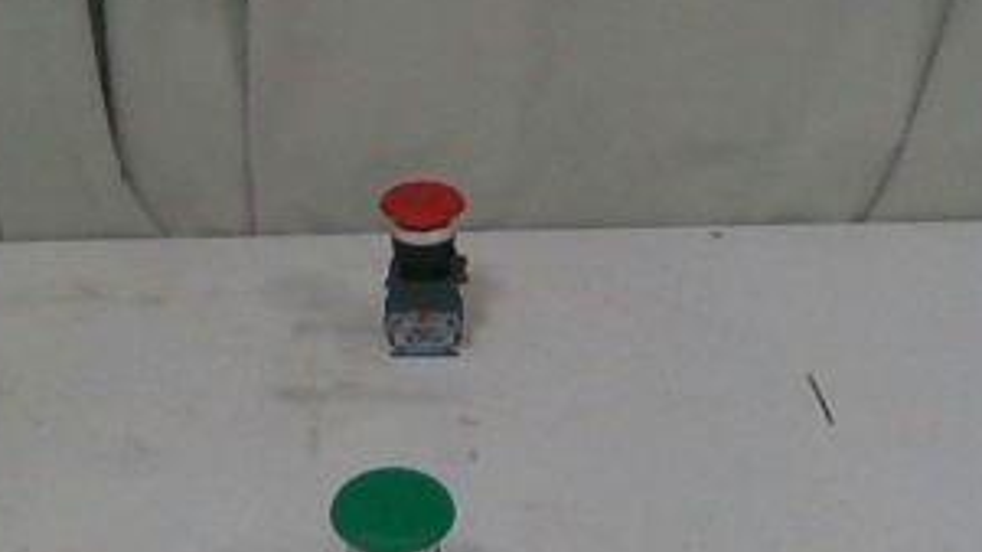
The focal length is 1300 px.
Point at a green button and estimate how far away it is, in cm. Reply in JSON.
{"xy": [393, 511], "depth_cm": 39.4}
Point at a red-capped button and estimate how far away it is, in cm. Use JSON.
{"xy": [415, 207], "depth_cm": 57.5}
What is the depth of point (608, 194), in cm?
68.8
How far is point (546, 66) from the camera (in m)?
0.638
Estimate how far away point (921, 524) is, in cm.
49.2
